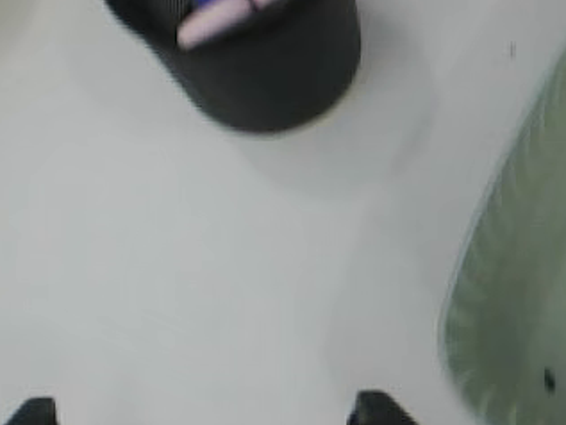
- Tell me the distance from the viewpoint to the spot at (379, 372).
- Its depth is about 34.2cm.
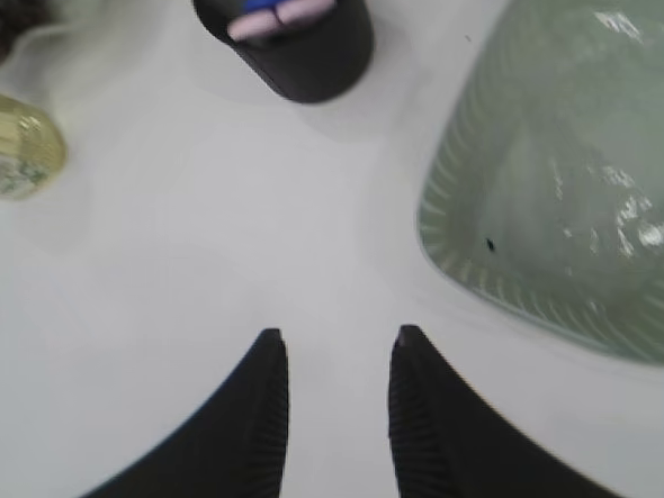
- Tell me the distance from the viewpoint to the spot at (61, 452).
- Its depth is about 38.6cm.
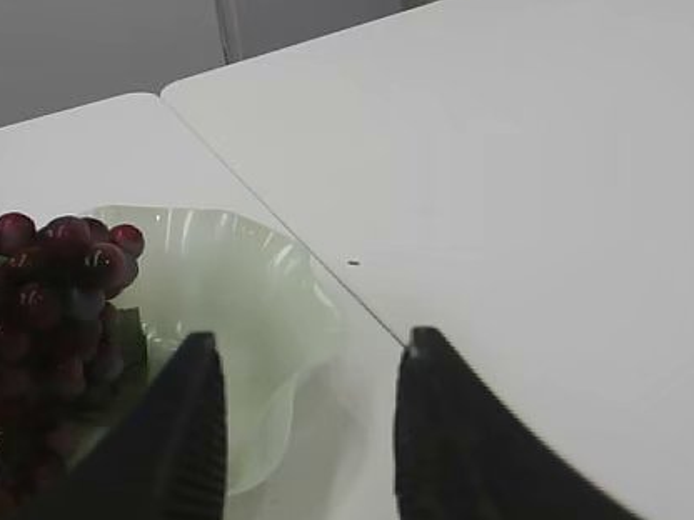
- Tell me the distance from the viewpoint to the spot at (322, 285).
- Its depth is about 38.1cm.
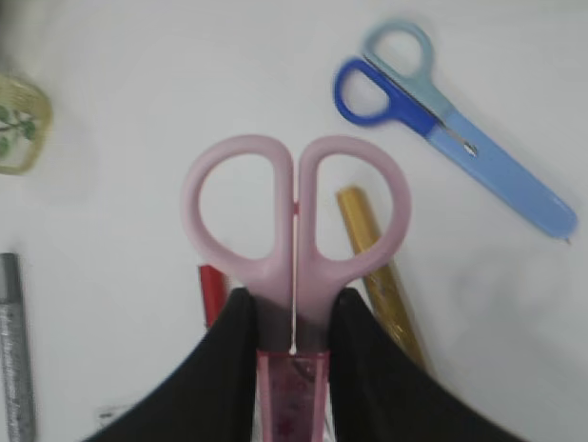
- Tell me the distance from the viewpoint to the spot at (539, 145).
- Its depth is about 20.3cm.
